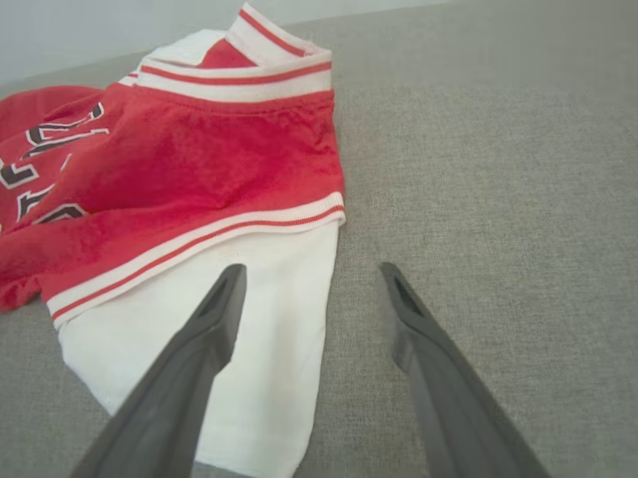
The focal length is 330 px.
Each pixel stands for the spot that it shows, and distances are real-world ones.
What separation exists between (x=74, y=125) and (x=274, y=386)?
0.721ft

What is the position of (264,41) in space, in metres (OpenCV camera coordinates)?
(-0.029, -0.103, 0.168)

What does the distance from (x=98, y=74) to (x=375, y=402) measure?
1.336 feet

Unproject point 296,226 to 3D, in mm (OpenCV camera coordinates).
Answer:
(-12, -6, 162)

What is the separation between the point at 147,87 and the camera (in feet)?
0.541

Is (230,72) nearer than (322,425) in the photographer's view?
No

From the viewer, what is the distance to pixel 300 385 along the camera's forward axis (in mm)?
131

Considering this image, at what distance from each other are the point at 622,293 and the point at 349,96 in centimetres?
18.8

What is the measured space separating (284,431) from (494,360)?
8.5cm

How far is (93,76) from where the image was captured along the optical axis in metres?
0.330

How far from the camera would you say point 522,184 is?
0.540ft

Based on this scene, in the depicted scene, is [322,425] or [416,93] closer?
[322,425]

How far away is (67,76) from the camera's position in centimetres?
35.7

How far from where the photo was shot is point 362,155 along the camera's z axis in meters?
0.192

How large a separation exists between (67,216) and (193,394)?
158 mm

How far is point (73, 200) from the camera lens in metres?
0.167

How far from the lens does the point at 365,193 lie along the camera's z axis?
0.176 metres

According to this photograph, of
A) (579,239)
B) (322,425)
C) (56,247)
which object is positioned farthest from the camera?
(56,247)

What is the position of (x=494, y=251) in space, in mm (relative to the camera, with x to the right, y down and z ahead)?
(80, 6, 148)

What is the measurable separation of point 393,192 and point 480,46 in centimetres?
17.2

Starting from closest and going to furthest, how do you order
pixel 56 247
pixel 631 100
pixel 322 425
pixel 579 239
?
pixel 322 425
pixel 579 239
pixel 56 247
pixel 631 100

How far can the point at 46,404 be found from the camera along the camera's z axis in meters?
0.145

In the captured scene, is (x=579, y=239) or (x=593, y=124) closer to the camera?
(x=579, y=239)
